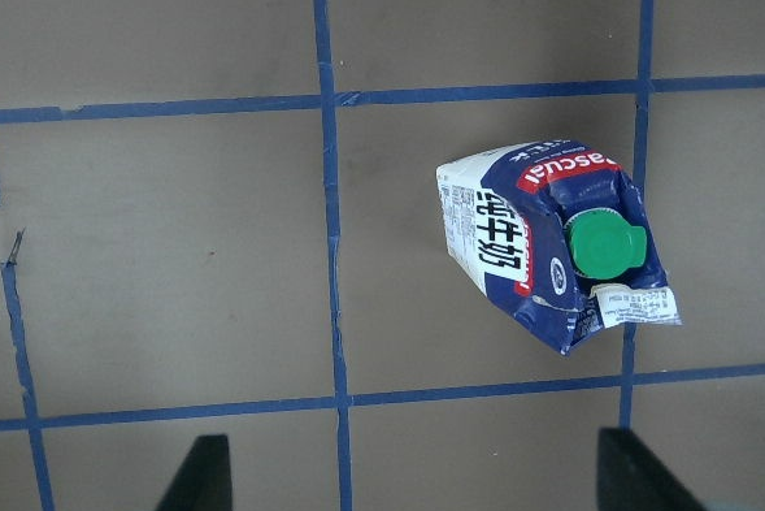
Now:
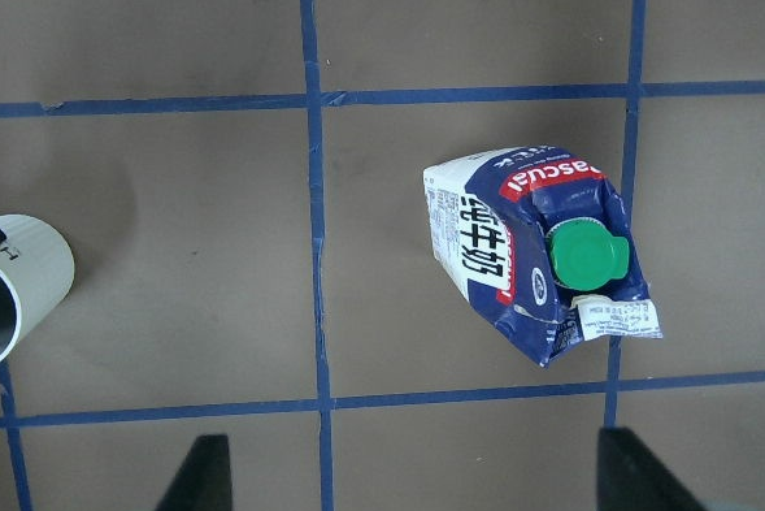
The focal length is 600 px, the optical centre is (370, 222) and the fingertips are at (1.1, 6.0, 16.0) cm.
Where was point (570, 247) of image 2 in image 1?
[589, 237]
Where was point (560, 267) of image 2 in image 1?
[579, 257]
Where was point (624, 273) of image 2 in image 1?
[642, 261]
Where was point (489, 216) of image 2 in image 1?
[505, 210]
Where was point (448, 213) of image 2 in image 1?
[464, 209]
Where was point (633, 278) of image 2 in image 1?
[651, 266]
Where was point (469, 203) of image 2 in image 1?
[485, 198]
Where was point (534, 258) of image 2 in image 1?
[553, 248]
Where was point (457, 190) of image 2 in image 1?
[473, 185]
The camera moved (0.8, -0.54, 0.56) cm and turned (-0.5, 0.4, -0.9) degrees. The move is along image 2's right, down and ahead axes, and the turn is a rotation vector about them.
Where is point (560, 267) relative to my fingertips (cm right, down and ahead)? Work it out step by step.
Match in image 1: (579, 257)
Lens distortion: small
Without the rotation = (579, 257) rotated by (0.5, -0.4, 0.9) degrees = (574, 255)
Disparity in x = 574 - 560 = 14 px
Pixels from centre = 574 - 370 = 204 px
Depth = (focal length * move right - pixels from centre * move ahead) / disparity = (600 * 0.8 - 204 * 0.56) / 14 = (480 - 114.24) / 14 = 365.76 / 14 = 26.1 cm
Right of the camera = (x - centre x) * depth / focal length = (560 - 370) * 26.1 / 600 = 8.3 cm
Down from the camera = (y - centre y) * depth / focal length = (267 - 222) * 26.1 / 600 = 2.0 cm
From the fingertips = (right, down, depth) - fingertips = (8.3, 2.0, 26.1) - (1.1, 6.0, 16.0) = (7.2, -4.0, 10.1) cm
If I closed now, would that point be between the fingertips? no
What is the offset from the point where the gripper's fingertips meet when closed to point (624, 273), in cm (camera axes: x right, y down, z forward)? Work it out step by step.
Match in image 1: (642, 261)
Lens distortion: small
Without the rotation = (642, 261) rotated by (0.5, -0.4, 0.9) degrees = (636, 260)
Disparity in y = 260 - 273 = -13 px
Pixels from centre = 260 - 222 = 38 px
Depth = (focal length * move down - pixels from centre * move ahead) / disparity = (600 * (-0.54) - 38 * 0.56) / (-13) = (-324 - 21.28) / (-13) = -345.28 / (-13) = 26.6 cm
Right of the camera = (x - centre x) * depth / focal length = (624 - 370) * 26.6 / 600 = 11.3 cm
Down from the camera = (y - centre y) * depth / focal length = (273 - 222) * 26.6 / 600 = 2.3 cm
From the fingertips = (right, down, depth) - fingertips = (11.3, 2.3, 26.6) - (1.1, 6.0, 16.0) = (10.2, -3.7, 10.6) cm
If I closed now, would that point be between the fingertips? no
